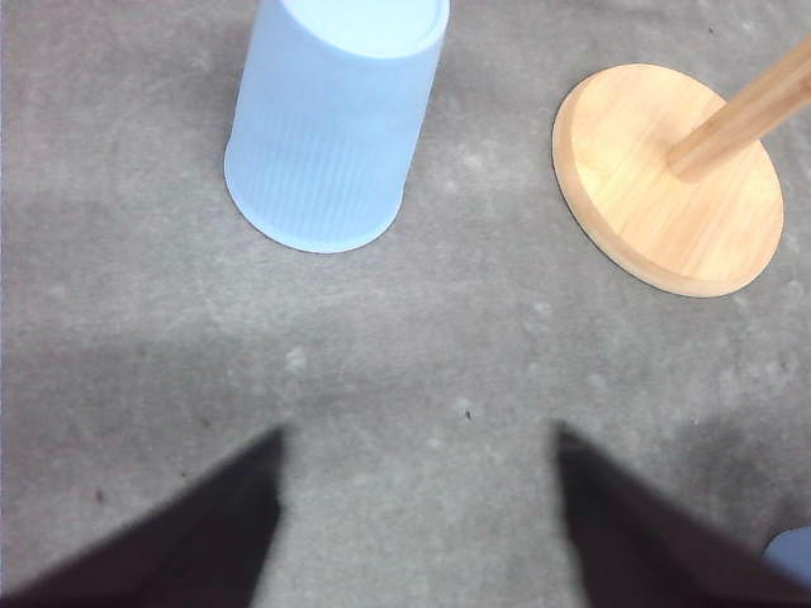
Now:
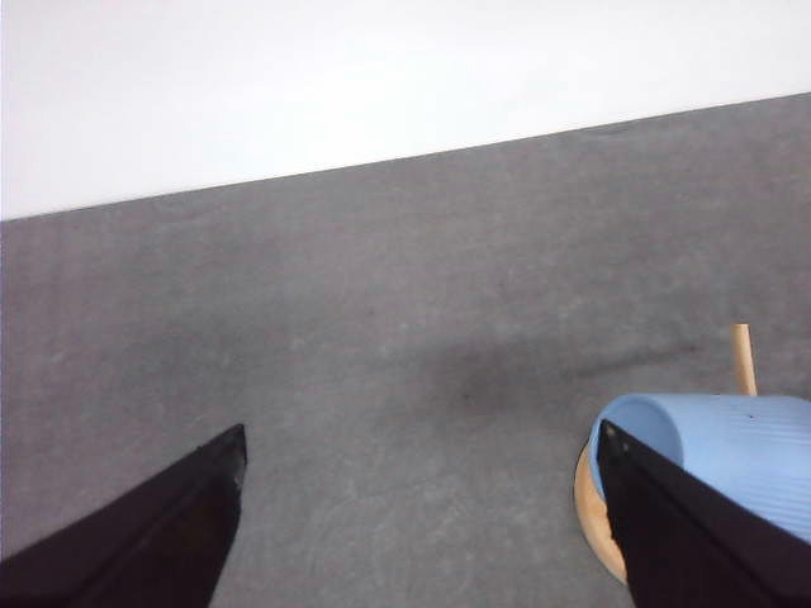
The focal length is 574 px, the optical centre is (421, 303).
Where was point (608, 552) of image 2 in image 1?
[596, 218]
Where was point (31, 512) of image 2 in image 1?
out of view
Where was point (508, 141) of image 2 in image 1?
out of view
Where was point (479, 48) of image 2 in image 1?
out of view
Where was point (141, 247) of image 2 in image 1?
out of view
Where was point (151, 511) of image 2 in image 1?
on the gripper
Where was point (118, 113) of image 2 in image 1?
out of view
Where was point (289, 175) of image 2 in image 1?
out of view
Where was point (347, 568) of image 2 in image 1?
[183, 163]
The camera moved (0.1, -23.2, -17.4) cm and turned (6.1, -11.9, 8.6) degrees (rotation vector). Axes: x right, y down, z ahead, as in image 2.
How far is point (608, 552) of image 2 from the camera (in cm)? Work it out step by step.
Same point in image 1: (596, 218)
Lens distortion: small
Corrected for the turn = (596, 218) rotated by (-6.1, 11.9, -8.6) degrees = (722, 239)
Parallax in y = 239 − 552 = -313 px
Pixels from centre = 239 − 303 = -64 px
Depth = (focal length × move down − pixels from centre × move ahead) / parallax = (574 × (-23.2) − (-64) × (-17.4)) / (-313) = (-13316.8 − 1113.6) / (-313) = -14430.4 / (-313) = 46.1 cm
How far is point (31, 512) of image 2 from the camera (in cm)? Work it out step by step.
Same point in image 1: out of view, so can't triangulate
Estimated depth ≈ 46.8 cm
